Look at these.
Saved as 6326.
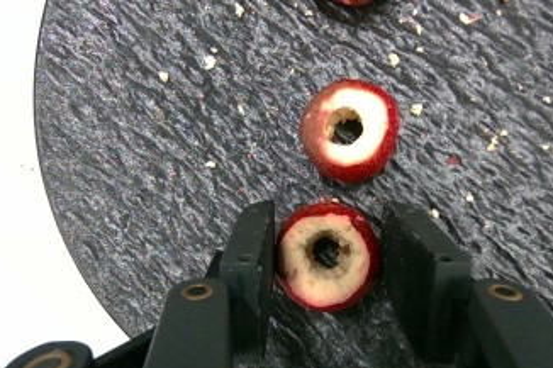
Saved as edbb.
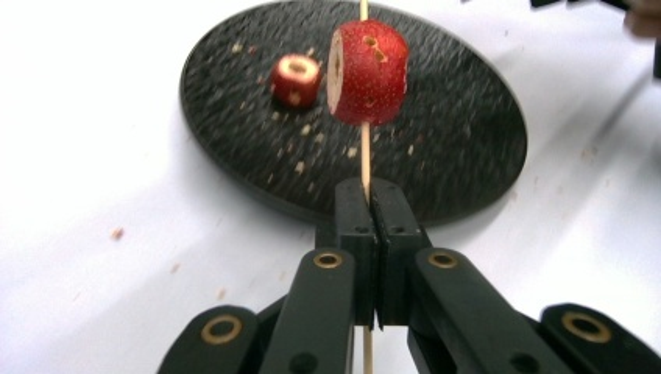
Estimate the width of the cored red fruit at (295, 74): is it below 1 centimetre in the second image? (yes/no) No.
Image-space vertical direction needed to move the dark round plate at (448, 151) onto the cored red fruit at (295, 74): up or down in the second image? Up.
